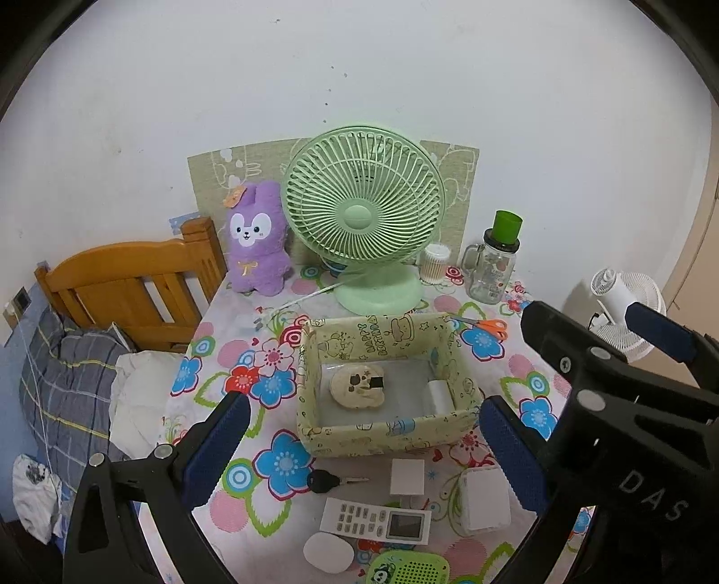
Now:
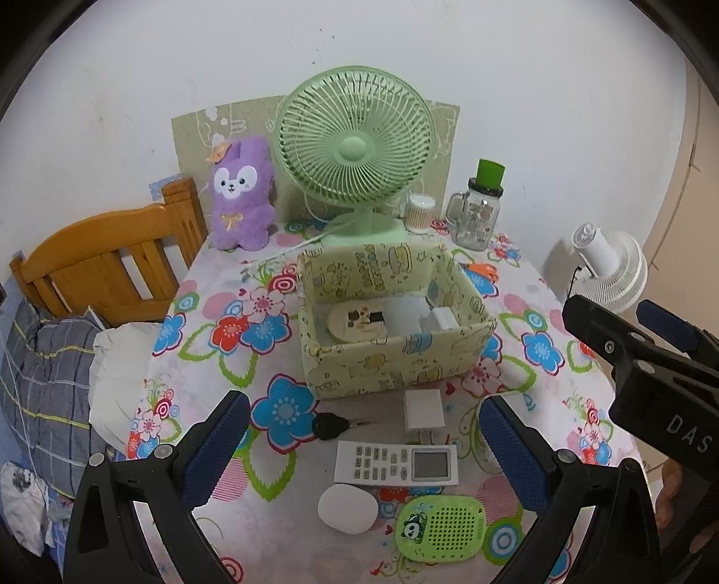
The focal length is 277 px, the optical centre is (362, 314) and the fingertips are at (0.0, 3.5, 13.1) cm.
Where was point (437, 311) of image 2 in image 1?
[432, 385]
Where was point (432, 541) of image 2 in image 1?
out of view
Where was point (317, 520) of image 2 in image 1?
[303, 558]
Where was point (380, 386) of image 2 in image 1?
[370, 452]
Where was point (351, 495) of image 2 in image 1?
[332, 543]
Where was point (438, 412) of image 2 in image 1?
[420, 481]
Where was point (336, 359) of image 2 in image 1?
[326, 438]
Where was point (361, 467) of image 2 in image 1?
[343, 521]
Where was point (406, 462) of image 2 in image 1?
[383, 522]
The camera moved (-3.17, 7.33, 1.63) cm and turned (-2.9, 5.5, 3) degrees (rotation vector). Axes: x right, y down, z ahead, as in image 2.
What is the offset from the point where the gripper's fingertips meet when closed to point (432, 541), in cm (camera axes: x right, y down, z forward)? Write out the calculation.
Match in image 1: out of view, so can't triangulate
Depth ≈ 19.0 cm
Right of the camera ≈ 6.6 cm
Down from the camera ≈ 21.6 cm
Offset = (right, down, depth) − fingertips = (6.6, 21.6, 19.0) − (0.0, 3.5, 13.1) = (6.6, 18.1, 5.9) cm
Between the fingers? no
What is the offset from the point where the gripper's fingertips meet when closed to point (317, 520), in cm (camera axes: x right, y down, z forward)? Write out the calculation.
Match in image 1: (303, 558)
Lens distortion: too large to triangulate
Depth ≈ 21.1 cm
Right of the camera ≈ -4.4 cm
Down from the camera ≈ 20.0 cm
Offset = (right, down, depth) − fingertips = (-4.4, 20.0, 21.1) − (0.0, 3.5, 13.1) = (-4.4, 16.5, 8.0) cm
Between the fingers? no
